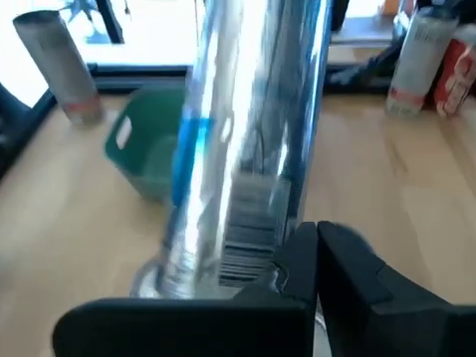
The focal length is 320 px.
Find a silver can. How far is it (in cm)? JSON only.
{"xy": [41, 28], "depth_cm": 39.0}
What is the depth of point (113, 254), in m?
0.354
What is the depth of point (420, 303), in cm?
5.6
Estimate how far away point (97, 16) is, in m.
2.545
